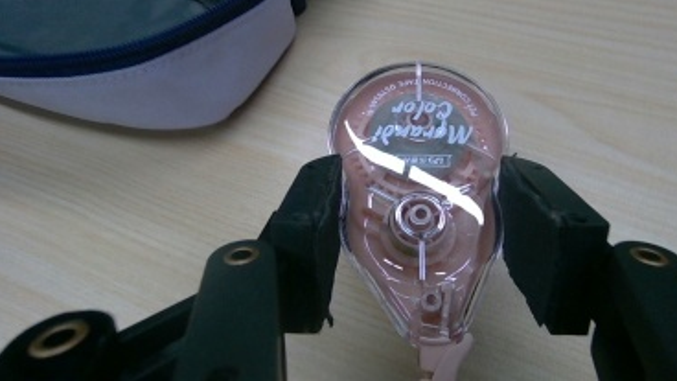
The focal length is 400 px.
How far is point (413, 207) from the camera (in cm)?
8.9
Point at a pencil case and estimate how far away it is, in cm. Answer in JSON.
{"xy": [146, 24], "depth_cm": 21.5}
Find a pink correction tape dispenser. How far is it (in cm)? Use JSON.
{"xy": [416, 126], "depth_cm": 9.8}
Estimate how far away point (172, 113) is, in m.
0.157
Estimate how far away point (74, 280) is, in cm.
14.5
